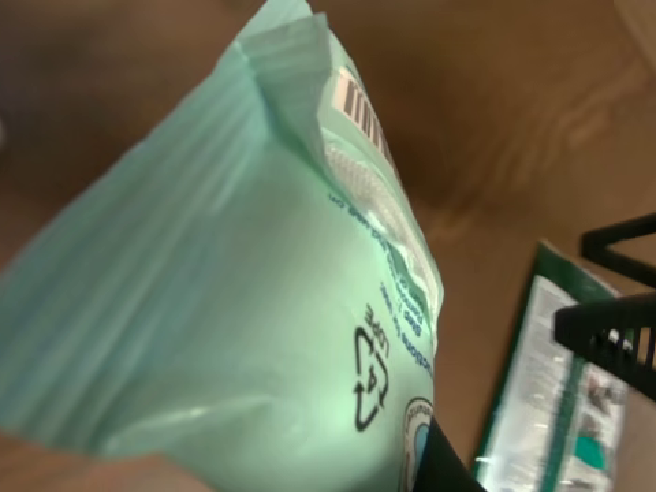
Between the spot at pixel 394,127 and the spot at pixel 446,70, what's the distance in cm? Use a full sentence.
Between the spot at pixel 394,127 and the spot at pixel 446,70, the distance is 10.4 cm.

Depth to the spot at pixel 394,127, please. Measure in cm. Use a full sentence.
Looking through the camera, the spot at pixel 394,127 is about 38.7 cm away.

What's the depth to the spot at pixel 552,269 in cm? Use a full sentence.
The spot at pixel 552,269 sits 42.0 cm from the camera.

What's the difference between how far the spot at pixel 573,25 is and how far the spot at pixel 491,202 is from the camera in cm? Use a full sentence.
From the camera, the spot at pixel 573,25 is more distant than the spot at pixel 491,202 by 14.0 cm.

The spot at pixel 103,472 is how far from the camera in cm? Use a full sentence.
The camera is separated from the spot at pixel 103,472 by 24.7 cm.

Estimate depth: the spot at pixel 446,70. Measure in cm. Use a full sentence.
The spot at pixel 446,70 lies at roughly 43.5 cm from the camera.

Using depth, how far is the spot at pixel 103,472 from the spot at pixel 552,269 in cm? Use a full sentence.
A straight line from the spot at pixel 103,472 to the spot at pixel 552,269 would be 39.6 cm long.

